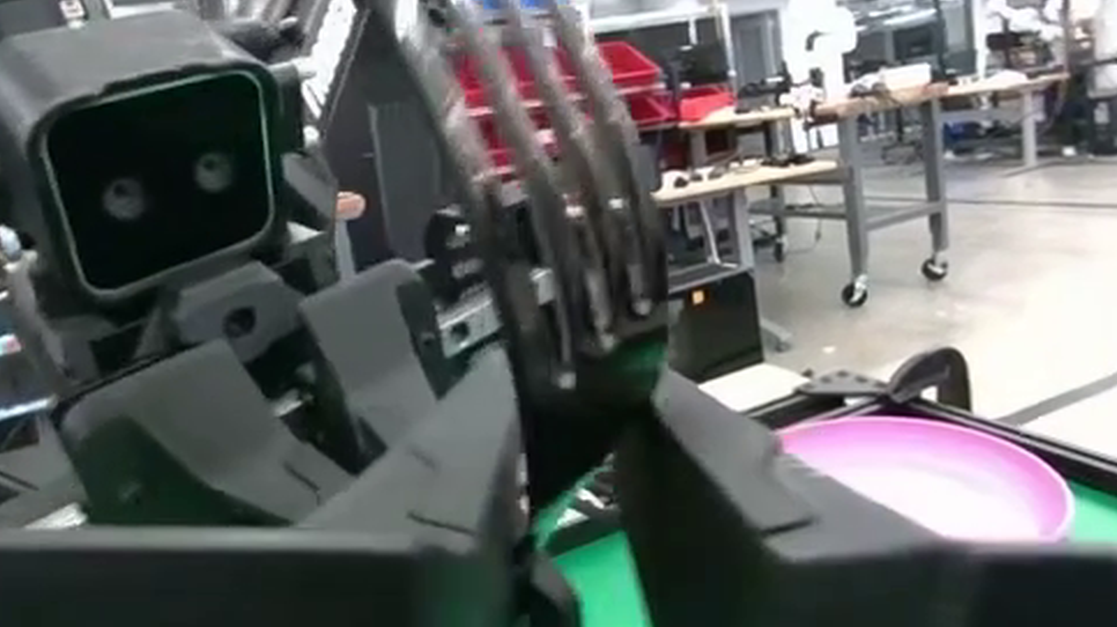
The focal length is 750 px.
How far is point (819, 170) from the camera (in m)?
3.243
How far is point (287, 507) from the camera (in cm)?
11.8
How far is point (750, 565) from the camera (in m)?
0.062
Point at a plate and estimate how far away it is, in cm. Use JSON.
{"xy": [970, 484], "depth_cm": 48.8}
